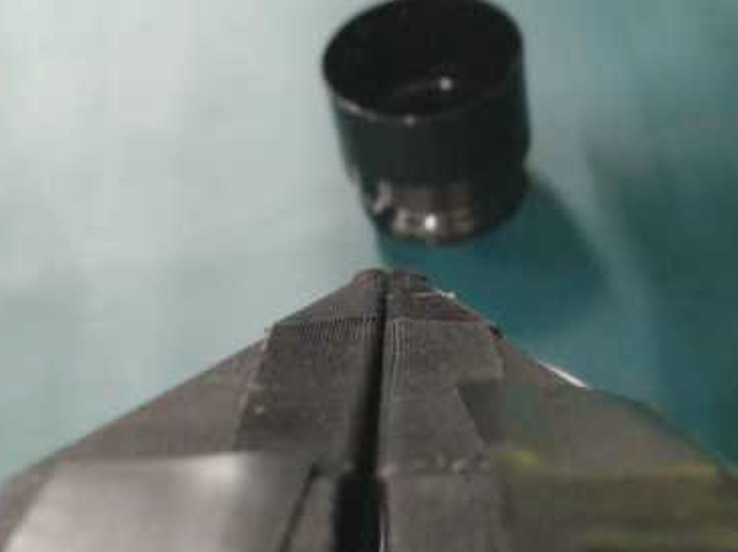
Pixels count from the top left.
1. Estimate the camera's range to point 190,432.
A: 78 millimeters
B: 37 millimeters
A
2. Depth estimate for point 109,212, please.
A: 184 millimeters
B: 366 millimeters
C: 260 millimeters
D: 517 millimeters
D
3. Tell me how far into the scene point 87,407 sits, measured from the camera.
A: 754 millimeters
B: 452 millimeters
B
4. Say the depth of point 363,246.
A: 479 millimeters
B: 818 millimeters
A
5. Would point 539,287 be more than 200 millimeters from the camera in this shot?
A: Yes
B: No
A
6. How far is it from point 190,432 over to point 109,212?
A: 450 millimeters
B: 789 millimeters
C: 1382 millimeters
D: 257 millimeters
A
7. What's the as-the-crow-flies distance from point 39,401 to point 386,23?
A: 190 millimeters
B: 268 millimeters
A
